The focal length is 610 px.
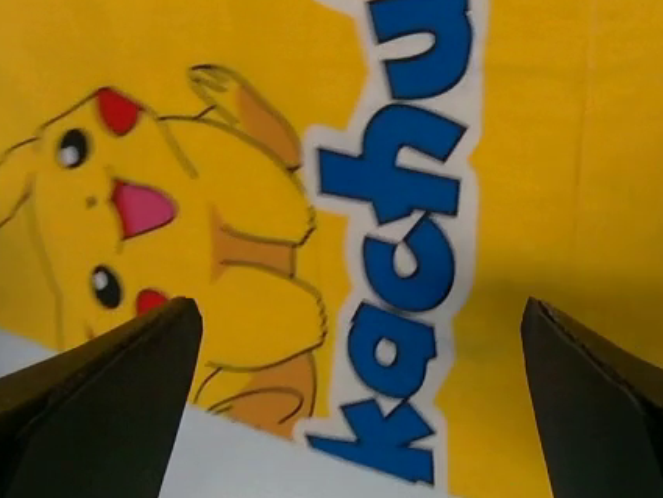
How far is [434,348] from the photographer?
0.911ft

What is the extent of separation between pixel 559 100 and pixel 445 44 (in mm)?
50

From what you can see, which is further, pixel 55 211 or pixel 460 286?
pixel 55 211

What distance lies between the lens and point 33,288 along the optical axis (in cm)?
43.6

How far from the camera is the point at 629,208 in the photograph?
0.22 metres

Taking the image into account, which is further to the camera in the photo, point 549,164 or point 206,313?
point 206,313

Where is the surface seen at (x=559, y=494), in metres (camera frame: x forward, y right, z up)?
(0.116, 0.045, -0.048)

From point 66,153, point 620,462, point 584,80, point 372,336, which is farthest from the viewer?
point 66,153

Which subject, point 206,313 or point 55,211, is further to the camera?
point 55,211

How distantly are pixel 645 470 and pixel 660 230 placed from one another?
0.16m

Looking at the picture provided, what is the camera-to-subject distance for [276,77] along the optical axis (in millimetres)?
283

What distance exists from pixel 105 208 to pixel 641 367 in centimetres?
33.5

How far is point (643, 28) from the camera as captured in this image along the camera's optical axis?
0.653ft

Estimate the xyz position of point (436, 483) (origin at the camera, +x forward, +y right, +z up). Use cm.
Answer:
(29.9, 5.2, -11.6)

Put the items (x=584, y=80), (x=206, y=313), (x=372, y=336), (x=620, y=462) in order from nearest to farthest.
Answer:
(x=620, y=462)
(x=584, y=80)
(x=372, y=336)
(x=206, y=313)

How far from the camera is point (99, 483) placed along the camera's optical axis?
4.03 inches

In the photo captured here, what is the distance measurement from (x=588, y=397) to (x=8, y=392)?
9.0 centimetres

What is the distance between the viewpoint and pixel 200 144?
31.8 centimetres

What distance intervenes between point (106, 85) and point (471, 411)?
0.843 ft

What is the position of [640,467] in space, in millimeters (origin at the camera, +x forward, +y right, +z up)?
(79, 42, -30)

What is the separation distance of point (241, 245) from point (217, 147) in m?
0.05

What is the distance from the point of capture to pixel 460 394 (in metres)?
0.28

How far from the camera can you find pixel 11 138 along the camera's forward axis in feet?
1.32
